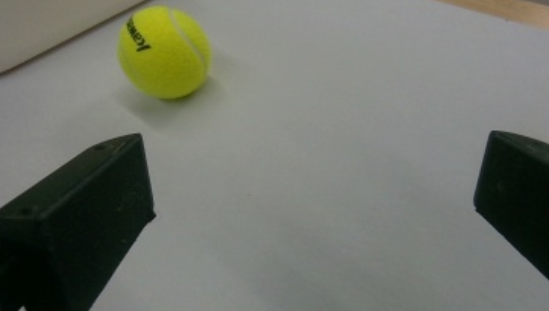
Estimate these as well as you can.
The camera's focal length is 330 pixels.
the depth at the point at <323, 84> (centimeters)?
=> 26.9 centimeters.
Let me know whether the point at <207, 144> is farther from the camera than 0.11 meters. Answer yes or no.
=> Yes.
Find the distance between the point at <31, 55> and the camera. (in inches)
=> 12.2 inches.
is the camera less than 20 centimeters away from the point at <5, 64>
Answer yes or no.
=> No.
